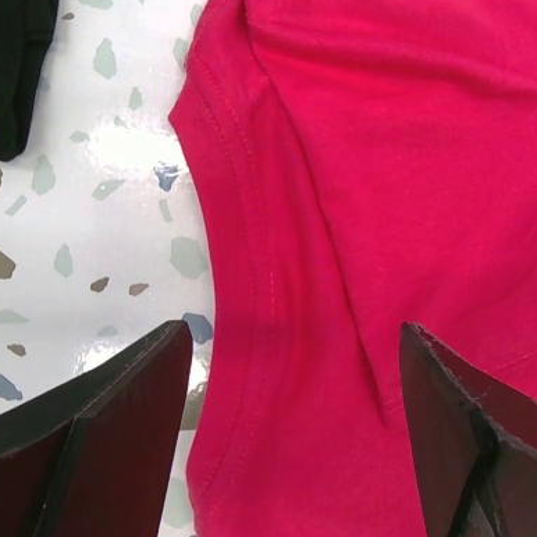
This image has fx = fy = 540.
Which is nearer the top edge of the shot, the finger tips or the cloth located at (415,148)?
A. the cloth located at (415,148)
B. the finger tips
A
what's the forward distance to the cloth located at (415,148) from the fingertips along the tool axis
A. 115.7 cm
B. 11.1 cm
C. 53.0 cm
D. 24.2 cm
B
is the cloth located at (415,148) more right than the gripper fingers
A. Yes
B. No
A
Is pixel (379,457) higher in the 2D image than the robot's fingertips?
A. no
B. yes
A
